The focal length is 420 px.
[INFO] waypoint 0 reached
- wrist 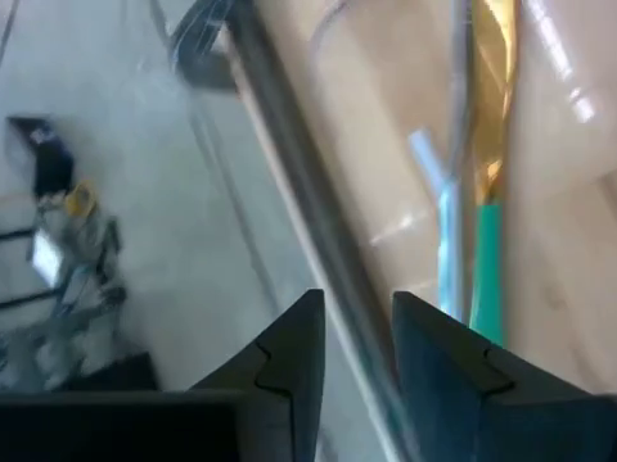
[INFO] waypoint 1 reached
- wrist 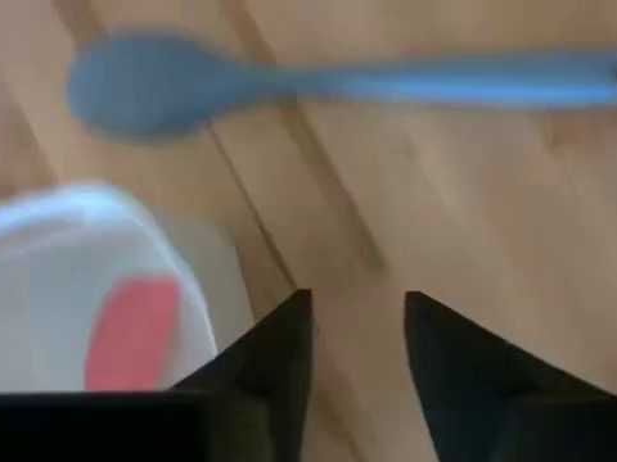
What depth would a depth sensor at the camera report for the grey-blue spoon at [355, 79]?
0.19 meters

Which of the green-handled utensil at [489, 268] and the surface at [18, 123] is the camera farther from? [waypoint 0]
The surface at [18, 123]

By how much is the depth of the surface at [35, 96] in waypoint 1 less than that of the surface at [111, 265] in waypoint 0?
2.26 meters

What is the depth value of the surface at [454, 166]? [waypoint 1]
0.19 meters

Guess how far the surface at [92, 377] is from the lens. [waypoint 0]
2.17 meters

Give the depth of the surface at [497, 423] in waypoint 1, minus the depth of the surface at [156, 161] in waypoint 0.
-1.93 meters

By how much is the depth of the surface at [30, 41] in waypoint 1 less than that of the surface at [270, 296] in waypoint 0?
1.38 meters

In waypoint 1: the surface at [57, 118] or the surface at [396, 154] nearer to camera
The surface at [396, 154]

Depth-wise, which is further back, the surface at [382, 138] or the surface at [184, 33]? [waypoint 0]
The surface at [184, 33]

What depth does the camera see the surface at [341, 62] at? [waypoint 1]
0.20 meters

